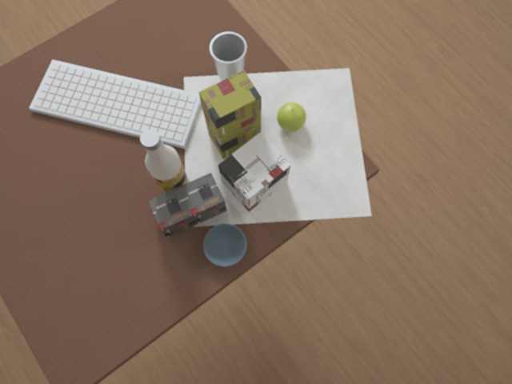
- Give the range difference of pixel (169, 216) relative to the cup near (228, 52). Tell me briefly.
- I'd say -13.8 centimetres.
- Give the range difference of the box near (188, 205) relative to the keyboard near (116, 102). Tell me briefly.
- I'd say -13.1 centimetres.
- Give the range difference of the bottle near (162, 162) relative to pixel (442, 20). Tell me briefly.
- I'd say -144.2 centimetres.
